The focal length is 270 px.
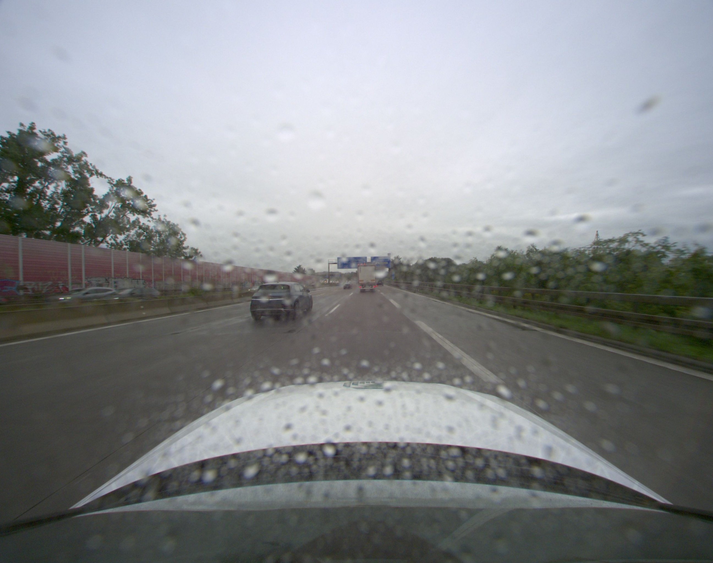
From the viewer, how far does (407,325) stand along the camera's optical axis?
9.10 metres

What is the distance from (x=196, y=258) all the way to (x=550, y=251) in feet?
176

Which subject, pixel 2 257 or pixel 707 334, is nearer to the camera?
pixel 707 334

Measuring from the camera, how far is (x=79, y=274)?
93.8 ft

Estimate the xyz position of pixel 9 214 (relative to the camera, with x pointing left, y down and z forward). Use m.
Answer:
(34.81, -6.34, 26.36)

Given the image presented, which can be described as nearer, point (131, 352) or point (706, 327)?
point (706, 327)

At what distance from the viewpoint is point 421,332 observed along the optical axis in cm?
787

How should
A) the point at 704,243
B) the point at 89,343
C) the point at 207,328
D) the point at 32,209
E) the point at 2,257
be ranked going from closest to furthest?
1. the point at 89,343
2. the point at 207,328
3. the point at 704,243
4. the point at 2,257
5. the point at 32,209

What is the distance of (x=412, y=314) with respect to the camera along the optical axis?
40.7 ft

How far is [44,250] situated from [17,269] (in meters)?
2.75

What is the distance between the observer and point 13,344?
7376 mm

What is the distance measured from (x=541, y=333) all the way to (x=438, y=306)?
797 centimetres

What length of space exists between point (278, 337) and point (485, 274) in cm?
1947

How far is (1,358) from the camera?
5851 millimetres

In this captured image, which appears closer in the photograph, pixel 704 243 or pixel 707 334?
pixel 707 334

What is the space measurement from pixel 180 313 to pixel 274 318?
342 inches

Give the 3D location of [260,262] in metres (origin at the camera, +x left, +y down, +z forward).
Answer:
(3.56, -0.60, 9.45)

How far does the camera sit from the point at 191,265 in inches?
1851

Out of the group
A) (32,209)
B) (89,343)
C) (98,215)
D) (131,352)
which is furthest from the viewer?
(98,215)

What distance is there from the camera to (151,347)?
21.6ft

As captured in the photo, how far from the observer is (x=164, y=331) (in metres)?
8.74

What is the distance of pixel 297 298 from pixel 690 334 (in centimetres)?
1124

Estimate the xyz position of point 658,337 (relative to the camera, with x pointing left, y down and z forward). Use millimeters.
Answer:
(-6637, 1262, 5958)
